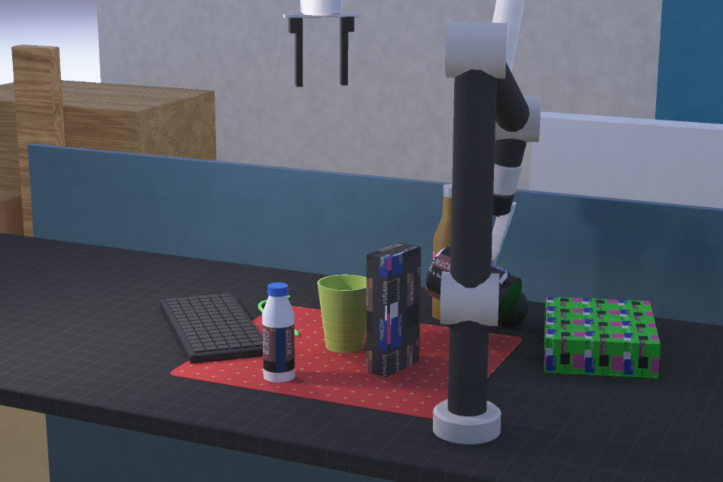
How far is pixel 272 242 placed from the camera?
2.724 meters

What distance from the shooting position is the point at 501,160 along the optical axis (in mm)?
1964

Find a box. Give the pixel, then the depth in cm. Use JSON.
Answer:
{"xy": [600, 337], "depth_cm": 195.7}

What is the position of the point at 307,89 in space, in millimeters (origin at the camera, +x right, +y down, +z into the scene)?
(-269, -754, 6415)

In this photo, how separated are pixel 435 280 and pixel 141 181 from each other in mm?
985

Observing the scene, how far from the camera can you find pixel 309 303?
230.4 centimetres

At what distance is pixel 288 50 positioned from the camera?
644.0 cm

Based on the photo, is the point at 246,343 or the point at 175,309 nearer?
the point at 246,343

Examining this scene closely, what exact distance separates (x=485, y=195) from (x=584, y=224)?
835 millimetres

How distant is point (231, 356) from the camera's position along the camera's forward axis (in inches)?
79.37

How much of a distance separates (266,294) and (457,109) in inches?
32.42

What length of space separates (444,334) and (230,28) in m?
4.749

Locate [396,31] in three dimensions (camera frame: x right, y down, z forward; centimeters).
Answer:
(16.4, -98.1, 601.5)

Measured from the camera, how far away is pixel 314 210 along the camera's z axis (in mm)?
2664

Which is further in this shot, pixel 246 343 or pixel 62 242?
pixel 62 242

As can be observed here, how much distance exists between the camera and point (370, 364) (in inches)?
77.14

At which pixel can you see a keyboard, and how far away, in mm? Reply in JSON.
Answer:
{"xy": [212, 327], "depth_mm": 2113}

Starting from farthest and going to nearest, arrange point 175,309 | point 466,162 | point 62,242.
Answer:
point 62,242
point 175,309
point 466,162

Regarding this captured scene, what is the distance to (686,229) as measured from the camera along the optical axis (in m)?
2.359
